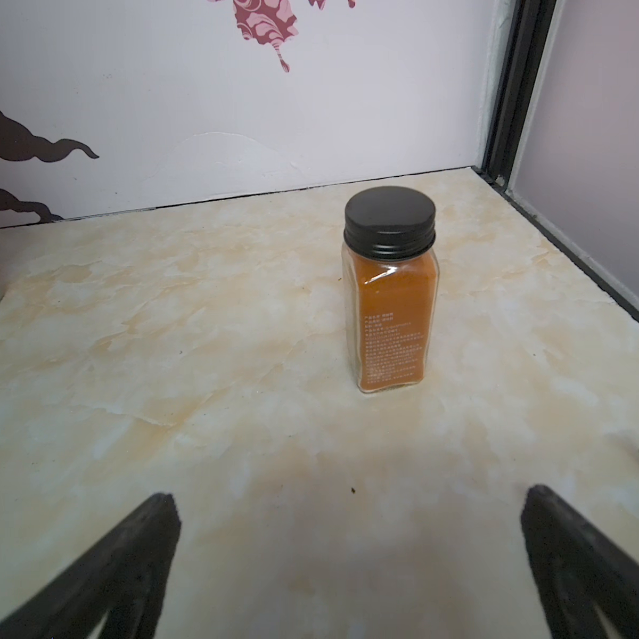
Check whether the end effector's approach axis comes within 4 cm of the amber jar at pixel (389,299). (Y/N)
Y

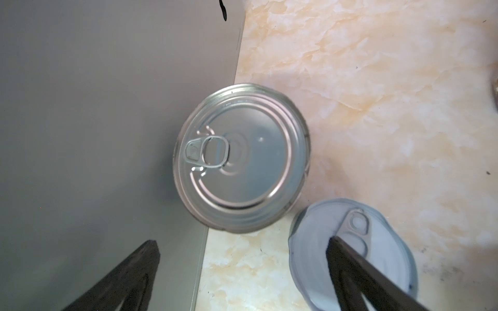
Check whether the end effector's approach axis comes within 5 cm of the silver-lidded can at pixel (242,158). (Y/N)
Y

